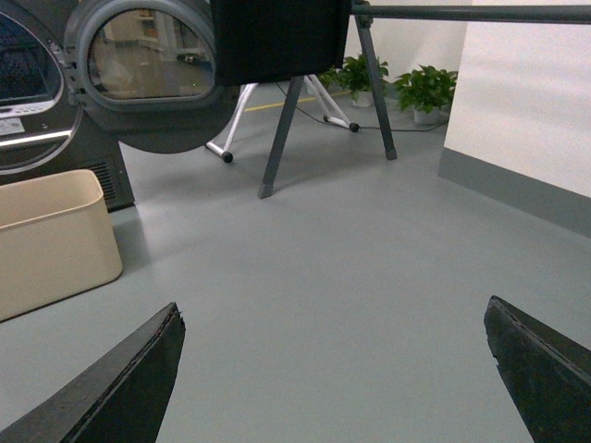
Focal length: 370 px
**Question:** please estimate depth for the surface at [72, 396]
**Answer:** 0.067 m

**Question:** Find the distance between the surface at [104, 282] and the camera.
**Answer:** 0.940 m

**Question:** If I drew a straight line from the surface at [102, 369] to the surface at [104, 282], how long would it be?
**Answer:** 0.986 m

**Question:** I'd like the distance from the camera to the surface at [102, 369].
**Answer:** 0.073 m

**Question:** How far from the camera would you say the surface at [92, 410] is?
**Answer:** 0.063 m

